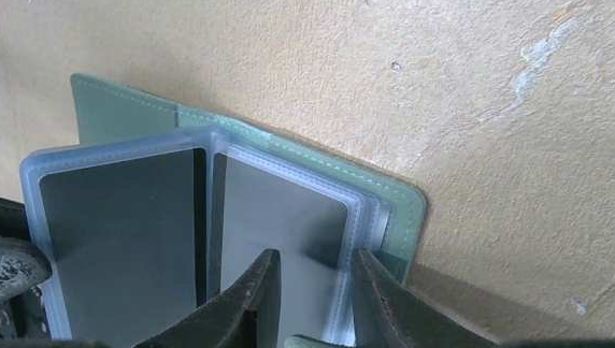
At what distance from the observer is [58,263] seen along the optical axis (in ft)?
0.48

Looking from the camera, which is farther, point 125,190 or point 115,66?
point 115,66

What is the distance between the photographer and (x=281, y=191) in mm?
157

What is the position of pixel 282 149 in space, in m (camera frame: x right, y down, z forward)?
(-0.008, -0.008, 0.158)

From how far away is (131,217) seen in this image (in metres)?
0.16

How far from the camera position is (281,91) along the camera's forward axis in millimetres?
157

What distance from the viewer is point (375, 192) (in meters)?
0.14

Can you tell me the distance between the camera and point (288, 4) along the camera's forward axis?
146mm

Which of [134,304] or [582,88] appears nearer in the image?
[582,88]

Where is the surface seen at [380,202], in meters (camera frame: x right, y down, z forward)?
(0.022, 0.009, 0.141)

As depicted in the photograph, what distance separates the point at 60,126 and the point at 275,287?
7.49 inches

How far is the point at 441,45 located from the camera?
0.12 meters

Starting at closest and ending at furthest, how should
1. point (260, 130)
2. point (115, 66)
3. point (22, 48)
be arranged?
1. point (260, 130)
2. point (115, 66)
3. point (22, 48)

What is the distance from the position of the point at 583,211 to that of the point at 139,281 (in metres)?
0.14

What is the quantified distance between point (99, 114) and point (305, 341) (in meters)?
0.14

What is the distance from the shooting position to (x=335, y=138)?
14.8cm

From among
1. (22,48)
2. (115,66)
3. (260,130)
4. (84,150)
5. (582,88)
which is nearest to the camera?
(582,88)

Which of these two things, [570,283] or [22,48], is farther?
[22,48]

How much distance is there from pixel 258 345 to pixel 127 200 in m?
0.09

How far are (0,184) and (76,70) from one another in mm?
166

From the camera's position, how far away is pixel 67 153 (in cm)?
14.0

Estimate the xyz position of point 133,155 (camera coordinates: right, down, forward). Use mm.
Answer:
(-56, -6, 153)

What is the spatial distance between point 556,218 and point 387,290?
0.05 metres
